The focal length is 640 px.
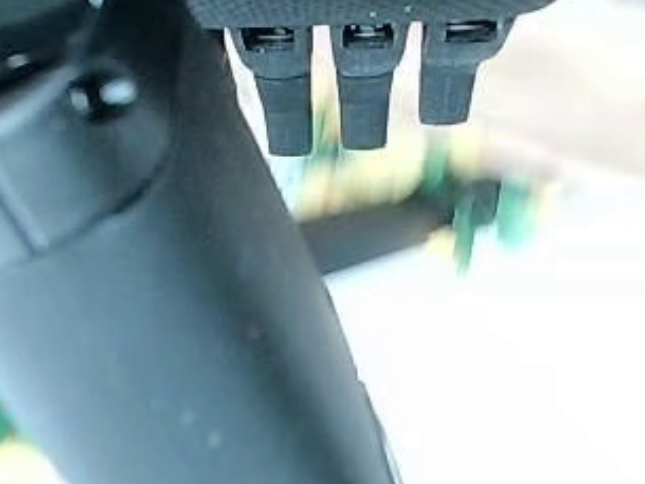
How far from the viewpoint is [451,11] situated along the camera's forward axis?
80 mm

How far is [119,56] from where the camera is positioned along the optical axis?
1.93 inches

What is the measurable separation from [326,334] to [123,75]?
39 millimetres

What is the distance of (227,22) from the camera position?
0.08m

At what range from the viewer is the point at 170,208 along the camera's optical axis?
0.05m

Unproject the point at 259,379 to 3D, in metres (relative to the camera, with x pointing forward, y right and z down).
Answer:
(0.066, -0.007, 0.014)

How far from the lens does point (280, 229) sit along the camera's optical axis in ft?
0.22

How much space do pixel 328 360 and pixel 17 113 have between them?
0.04 meters

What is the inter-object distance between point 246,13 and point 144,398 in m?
0.05

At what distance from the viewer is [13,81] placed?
5.1 centimetres

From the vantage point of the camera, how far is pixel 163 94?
0.172ft

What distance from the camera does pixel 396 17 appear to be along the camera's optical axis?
0.273 ft

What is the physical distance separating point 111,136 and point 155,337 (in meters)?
0.02

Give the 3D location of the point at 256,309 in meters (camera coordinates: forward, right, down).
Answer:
(0.064, -0.007, 0.007)

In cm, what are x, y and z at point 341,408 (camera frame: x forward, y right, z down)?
(7.7, 0.2, 2.0)

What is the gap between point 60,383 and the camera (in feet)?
0.20
